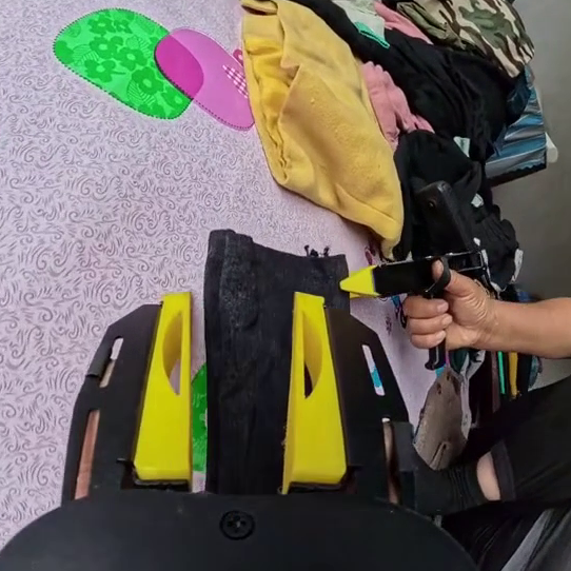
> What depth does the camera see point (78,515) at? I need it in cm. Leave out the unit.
3.7
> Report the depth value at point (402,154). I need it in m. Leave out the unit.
0.469
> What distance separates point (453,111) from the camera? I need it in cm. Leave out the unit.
60.3
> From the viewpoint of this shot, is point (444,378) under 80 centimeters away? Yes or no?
yes
